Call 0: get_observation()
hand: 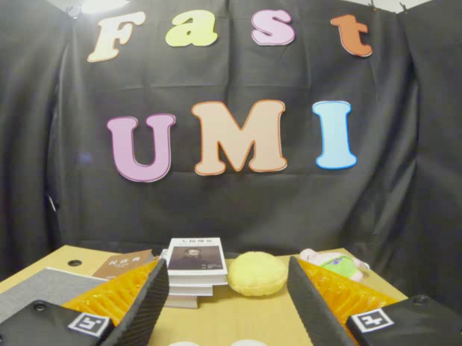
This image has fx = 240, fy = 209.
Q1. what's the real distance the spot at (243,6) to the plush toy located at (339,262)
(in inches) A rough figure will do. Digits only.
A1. 53

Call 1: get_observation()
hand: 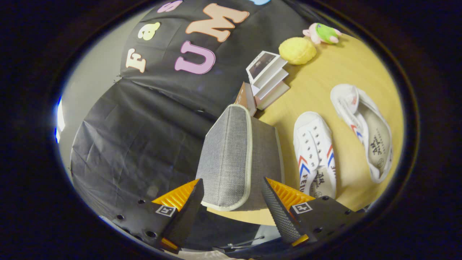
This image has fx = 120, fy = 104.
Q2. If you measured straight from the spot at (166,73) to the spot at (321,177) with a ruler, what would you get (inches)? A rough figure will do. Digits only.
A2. 51

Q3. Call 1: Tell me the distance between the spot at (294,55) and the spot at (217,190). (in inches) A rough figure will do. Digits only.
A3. 20

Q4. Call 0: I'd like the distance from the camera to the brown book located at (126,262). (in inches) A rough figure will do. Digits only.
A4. 27

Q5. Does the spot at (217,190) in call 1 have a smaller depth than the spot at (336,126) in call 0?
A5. Yes.

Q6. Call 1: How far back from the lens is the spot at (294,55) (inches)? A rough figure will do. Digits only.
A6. 11

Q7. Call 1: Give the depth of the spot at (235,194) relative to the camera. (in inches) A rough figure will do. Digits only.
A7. 7

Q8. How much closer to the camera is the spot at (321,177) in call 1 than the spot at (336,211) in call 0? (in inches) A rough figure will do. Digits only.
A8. 31

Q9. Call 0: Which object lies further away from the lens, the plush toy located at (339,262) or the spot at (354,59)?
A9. spot at (354,59)

